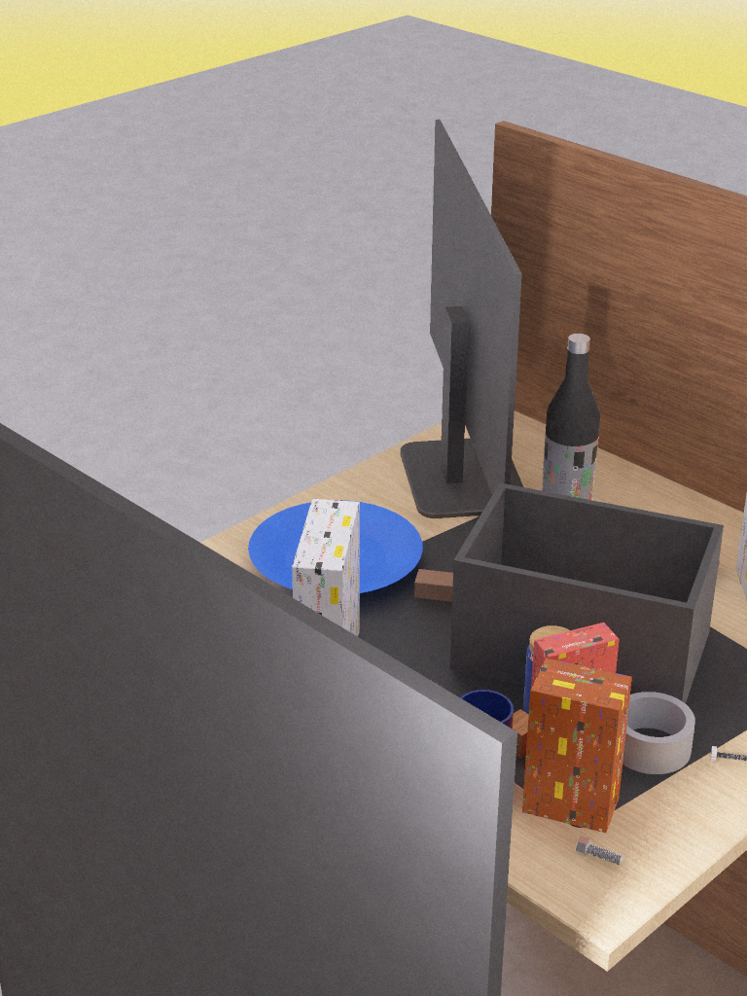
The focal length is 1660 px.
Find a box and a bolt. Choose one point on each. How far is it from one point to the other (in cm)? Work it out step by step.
Box: pixel (576, 744), depth ≈ 183.7 cm
Bolt: pixel (596, 851), depth ≈ 184.3 cm
Offset across the image ≈ 12.2 cm
Depth offset = 184.3 - 183.7 = 0.6 cm
Straight-line distance = √(offset across the image² + depth offset²) = √(12.2² + 0.6²) = 12.2 cm
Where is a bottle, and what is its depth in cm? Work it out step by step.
Location: (572, 428)
Edge pixels: (546, 414), (600, 418)
Apparent span = √((600 - 546)² + (418 - 414)²) = 54 px
Physical span ≈ 7.5 cm
Depth = focal length · physical span / apparent span = 1660 · 7.5 / 54 = 230.6 cm
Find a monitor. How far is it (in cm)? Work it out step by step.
Location: (470, 349)
Edge pixels: (460, 157), (461, 515)
Apparent span = √((461 - 460)² + (515 - 157)²) = 358 px
Physical span ≈ 52.2 cm
Depth = focal length · physical span / apparent span = 1660 · 52.2 / 358 = 242.0 cm
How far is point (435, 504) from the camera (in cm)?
247.6
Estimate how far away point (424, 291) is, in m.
5.293
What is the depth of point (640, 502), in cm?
250.3
